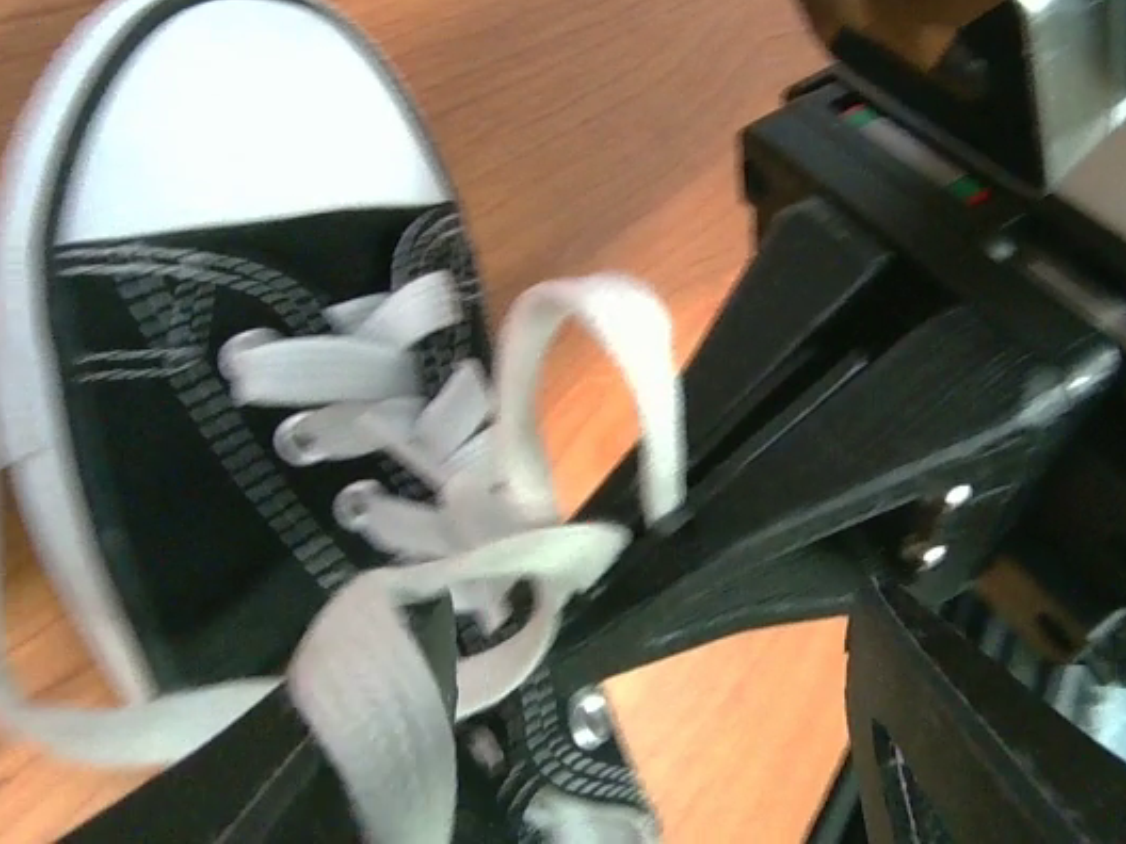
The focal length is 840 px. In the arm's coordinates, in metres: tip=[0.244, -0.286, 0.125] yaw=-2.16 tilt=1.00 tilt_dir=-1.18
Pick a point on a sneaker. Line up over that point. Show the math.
Sneaker: at (250, 427)
Where the gripper would land: (532, 635)
Gap right in the picture ≈ -0.026 m
Gap up in the picture ≈ 0.034 m
Picture right, in the arm's axes = (cos(yaw), sin(yaw)) = (cos(-2.16), sin(-2.16)) = (-0.556, -0.831)
Picture up, in the arm's axes = (-sin(yaw), cos(yaw)) = (0.831, -0.556)
Move = gap right · picture right + gap up · picture up = -0.026 · (-0.556, -0.831) + 0.034 · (0.831, -0.556) = (0.043, 0.003) m
Target = tip + move = (0.244, -0.286) + (0.043, 0.003) = (0.287, -0.283) m
Length of the move = √(0.043² + 0.003²) = 0.043 m
Already lined up (within 0.02 m)? 0.043 ≥ 0.02, so no
